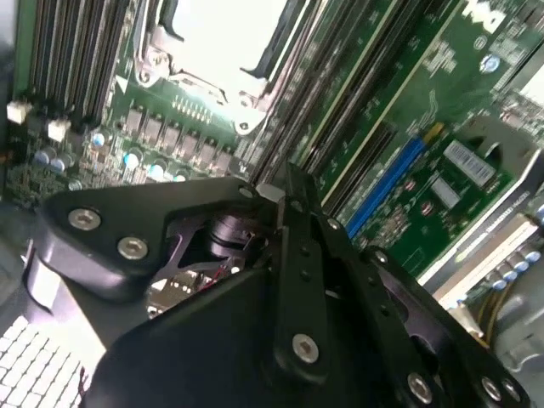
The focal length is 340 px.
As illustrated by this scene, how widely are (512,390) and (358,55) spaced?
142 mm

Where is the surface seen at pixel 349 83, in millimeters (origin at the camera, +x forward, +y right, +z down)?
(168, 40, -59)

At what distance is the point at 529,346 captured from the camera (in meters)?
0.203

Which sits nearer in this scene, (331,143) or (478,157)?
(478,157)

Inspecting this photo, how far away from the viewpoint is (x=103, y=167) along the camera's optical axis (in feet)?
0.653

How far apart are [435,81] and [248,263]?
13.2 cm

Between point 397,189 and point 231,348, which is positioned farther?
point 397,189

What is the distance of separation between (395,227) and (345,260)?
0.076 meters

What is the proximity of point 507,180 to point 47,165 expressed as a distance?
23.4cm

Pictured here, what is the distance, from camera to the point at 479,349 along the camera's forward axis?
0.302 feet

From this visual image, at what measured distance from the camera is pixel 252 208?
0.113m

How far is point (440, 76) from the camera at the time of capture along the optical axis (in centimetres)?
16.6

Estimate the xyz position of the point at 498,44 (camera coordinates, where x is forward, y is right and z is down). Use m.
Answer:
(0.157, 0.108, -0.075)

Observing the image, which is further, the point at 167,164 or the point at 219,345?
the point at 167,164

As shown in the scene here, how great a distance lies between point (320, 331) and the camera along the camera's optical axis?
2.72 inches

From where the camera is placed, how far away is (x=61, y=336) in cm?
7.2

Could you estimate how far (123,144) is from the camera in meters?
0.191
